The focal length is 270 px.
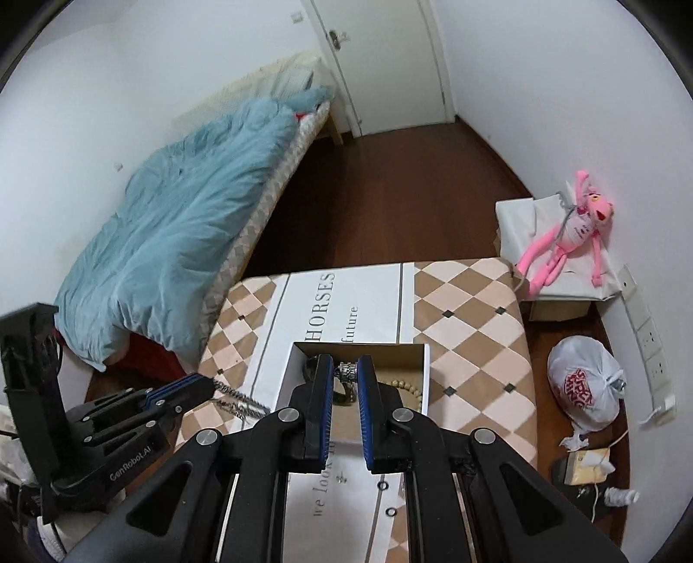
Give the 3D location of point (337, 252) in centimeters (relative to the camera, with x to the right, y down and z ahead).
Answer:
(-3.1, -19.3, 121.5)

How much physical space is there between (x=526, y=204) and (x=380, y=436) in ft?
3.26

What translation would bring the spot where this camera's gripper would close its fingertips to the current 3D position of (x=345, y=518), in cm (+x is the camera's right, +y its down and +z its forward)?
(0.1, 24.1, 11.7)

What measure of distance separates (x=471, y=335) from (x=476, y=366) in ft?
0.15

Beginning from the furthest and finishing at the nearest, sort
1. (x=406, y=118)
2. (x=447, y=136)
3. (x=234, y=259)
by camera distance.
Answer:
(x=406, y=118) > (x=447, y=136) > (x=234, y=259)

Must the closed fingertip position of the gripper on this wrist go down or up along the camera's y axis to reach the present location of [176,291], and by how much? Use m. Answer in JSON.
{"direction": "up", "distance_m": 0.043}

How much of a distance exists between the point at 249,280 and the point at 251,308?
8.8 centimetres

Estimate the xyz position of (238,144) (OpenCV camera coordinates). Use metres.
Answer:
(-0.481, -0.685, 1.014)

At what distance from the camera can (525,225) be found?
72.7 cm

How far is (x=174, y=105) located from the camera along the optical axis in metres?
1.69

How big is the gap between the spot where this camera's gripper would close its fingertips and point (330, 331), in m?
0.30

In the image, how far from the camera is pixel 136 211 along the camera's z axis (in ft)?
3.90

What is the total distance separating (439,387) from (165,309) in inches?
20.51

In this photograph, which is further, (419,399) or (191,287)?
(191,287)

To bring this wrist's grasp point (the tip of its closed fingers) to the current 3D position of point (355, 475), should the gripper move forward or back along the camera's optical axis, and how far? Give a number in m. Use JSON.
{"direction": "forward", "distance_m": 0.152}

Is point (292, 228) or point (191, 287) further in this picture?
point (292, 228)

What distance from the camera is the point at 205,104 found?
1.69 m

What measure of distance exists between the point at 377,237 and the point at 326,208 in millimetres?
432

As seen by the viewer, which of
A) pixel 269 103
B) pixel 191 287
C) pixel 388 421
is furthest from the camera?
pixel 269 103

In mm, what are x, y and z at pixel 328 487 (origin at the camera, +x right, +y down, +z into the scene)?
(-21, 247, 278)

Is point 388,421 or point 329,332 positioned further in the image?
point 329,332

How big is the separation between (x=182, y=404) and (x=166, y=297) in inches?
16.38

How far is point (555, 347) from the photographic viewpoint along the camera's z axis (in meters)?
0.60

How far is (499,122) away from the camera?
1051mm

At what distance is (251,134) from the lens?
41.84 inches

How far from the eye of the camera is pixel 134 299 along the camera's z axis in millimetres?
443

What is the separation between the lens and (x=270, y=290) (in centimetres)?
52.5
